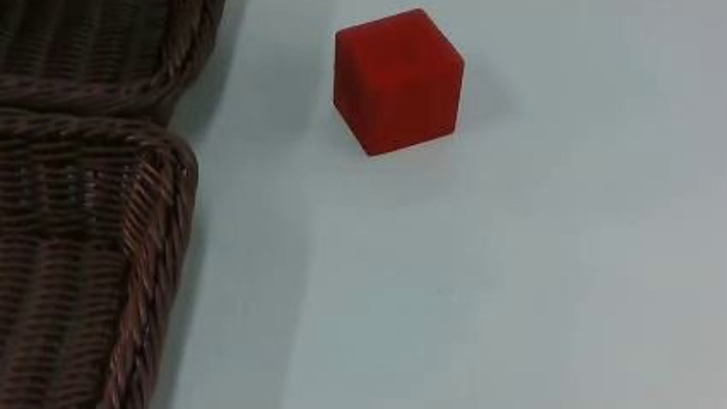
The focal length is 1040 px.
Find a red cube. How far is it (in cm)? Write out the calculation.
Pixel: (397, 82)
Edge pixels: (334, 99), (464, 63)
Size in the image = sqrt((464 - 334)**2 + (99 - 63)**2) = 135 px
Actual size ~ 7.2 cm
Depth = focal length * actual size / size in the image = 1040 * 7.2 / 135 = 55.5 cm
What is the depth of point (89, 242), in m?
0.49
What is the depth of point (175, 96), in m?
0.49
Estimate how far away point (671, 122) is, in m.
0.54
